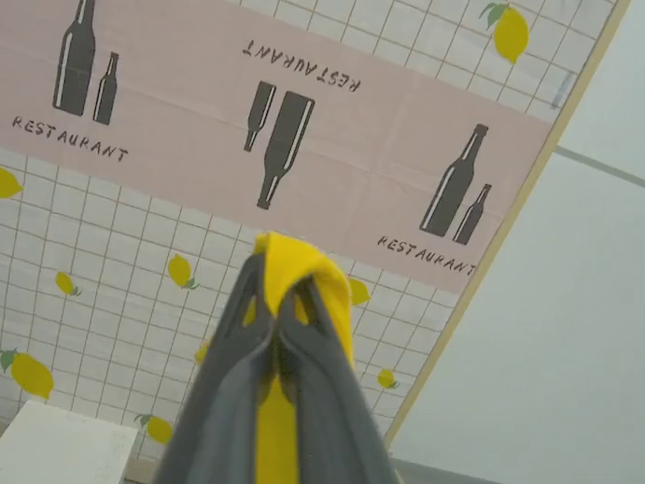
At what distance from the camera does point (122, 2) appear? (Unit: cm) 57.6 cm, roughly.
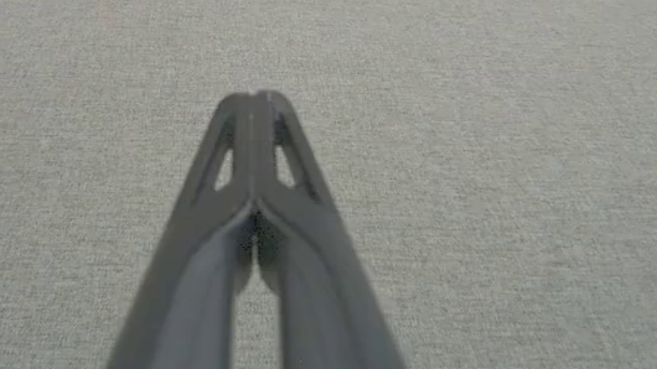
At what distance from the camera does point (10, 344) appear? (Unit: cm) 19.3 cm, roughly.
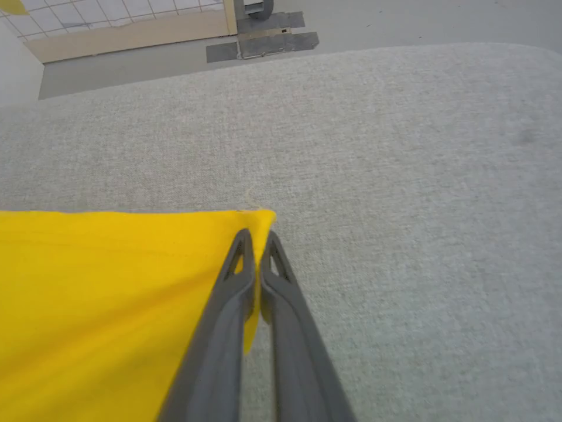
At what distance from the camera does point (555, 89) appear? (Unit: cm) 19.8 cm, roughly.
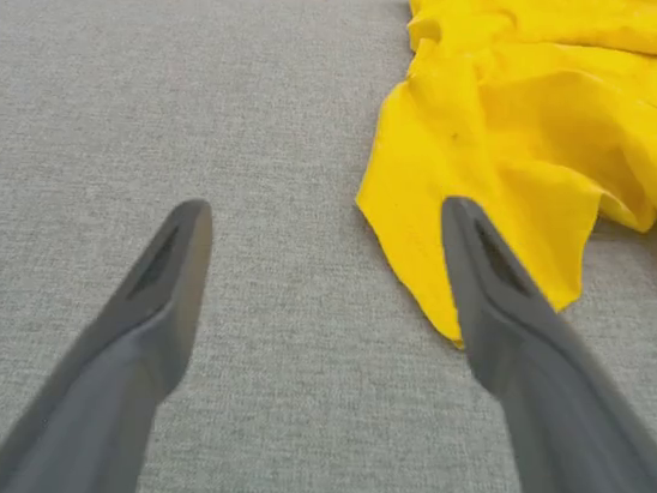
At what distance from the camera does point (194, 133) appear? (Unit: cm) 25.5 cm, roughly.
